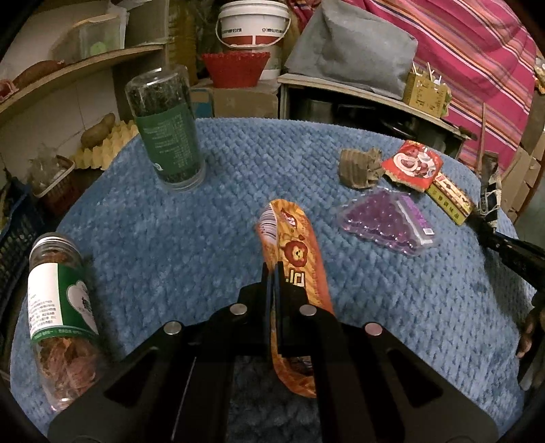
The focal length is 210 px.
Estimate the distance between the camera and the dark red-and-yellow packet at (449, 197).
8.0 inches

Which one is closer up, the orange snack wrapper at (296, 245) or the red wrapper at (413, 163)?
the orange snack wrapper

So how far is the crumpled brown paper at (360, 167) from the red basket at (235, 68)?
22.4 inches

